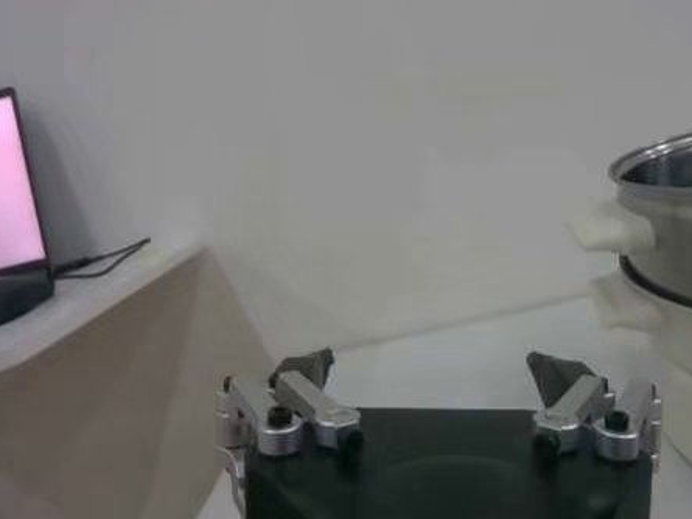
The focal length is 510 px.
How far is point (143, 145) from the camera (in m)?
0.666
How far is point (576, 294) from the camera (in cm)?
68.8
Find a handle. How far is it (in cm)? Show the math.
Position in the image: (615, 230)
Opposite edges: (571, 227), (652, 227)
Apparent size = 652 - 571 = 81 px
Physical size ~ 5.4 cm
Distance = focal length * physical size / apparent size = 510 * 5.4 / 81 = 34.0 cm
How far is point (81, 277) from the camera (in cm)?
58.6
